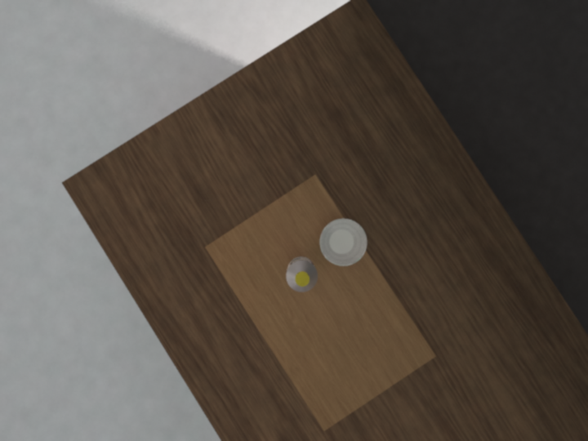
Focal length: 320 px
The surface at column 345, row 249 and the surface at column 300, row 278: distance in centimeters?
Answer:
19.2
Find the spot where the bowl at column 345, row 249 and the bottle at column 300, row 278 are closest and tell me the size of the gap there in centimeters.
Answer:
3.3
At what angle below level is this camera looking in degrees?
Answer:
88
